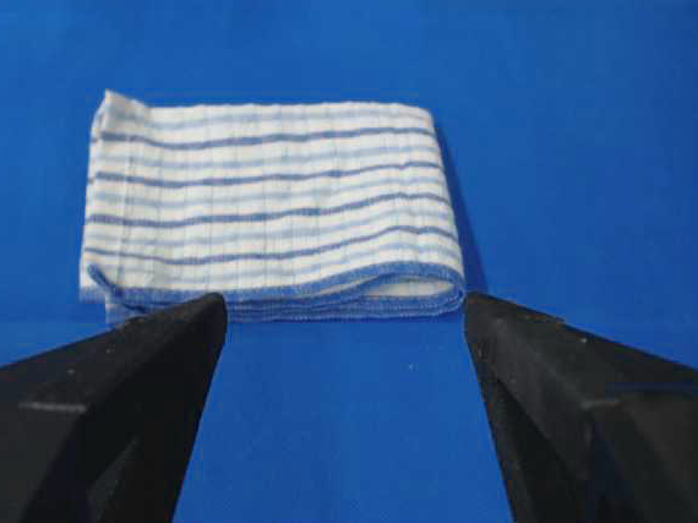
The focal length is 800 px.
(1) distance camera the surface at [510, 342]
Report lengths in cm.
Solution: approx. 13 centimetres
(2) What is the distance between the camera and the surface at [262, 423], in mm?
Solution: approx. 331 millimetres
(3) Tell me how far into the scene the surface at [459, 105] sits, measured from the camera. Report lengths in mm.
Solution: approx. 469 millimetres
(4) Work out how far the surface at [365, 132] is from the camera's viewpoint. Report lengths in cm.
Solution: approx. 43 centimetres
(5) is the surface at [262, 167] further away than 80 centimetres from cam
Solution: no
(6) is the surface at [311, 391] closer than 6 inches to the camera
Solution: no
